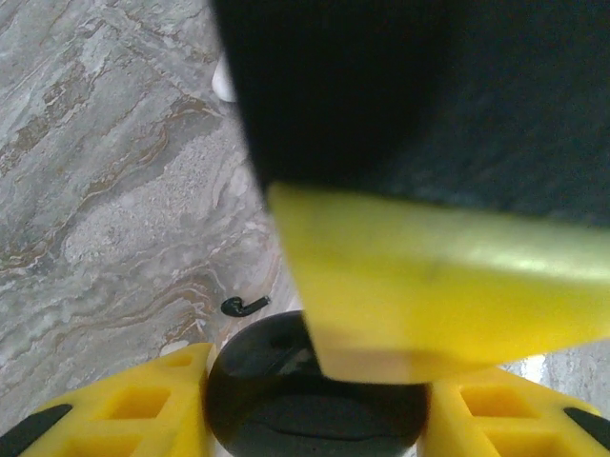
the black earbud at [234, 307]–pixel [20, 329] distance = 17.2cm
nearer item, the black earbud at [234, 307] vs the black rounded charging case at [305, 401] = the black rounded charging case
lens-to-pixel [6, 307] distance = 28.6cm
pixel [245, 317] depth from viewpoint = 25.8cm
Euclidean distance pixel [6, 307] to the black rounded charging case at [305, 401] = 32.1cm
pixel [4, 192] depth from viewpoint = 31.7cm
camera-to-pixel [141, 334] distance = 26.5cm
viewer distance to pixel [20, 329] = 27.9cm
